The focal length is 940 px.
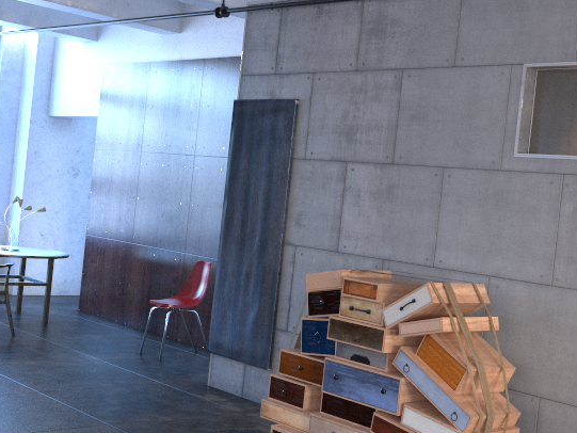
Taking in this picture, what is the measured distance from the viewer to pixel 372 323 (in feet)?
19.1

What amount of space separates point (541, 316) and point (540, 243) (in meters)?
0.45

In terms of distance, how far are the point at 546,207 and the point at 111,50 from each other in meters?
7.93

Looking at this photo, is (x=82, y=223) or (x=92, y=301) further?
(x=82, y=223)

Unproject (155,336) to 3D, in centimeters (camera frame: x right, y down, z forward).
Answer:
(-148, 135, 1094)

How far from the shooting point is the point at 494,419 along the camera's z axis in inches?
210

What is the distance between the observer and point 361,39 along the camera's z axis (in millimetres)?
7203

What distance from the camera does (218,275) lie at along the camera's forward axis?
8.37 m

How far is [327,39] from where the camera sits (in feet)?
24.6

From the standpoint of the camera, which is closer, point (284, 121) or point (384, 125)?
point (384, 125)

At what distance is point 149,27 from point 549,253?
659 centimetres

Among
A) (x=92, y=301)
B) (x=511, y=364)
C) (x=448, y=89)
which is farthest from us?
(x=92, y=301)

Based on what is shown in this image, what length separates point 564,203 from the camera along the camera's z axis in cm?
565

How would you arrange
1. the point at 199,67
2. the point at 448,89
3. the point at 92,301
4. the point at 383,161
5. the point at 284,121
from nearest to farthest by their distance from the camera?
the point at 448,89 → the point at 383,161 → the point at 284,121 → the point at 199,67 → the point at 92,301

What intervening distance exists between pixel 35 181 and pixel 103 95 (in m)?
1.98

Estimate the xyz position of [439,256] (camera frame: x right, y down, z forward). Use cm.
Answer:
(104, 28, 642)

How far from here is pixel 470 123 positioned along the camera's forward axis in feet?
20.6

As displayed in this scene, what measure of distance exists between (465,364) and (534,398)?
0.70 metres

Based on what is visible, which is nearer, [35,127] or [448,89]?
[448,89]

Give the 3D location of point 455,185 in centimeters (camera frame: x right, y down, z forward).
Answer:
(114, -21, 635)

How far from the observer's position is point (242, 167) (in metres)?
8.20

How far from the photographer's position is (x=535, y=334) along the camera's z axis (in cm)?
575

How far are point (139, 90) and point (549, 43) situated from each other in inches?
270
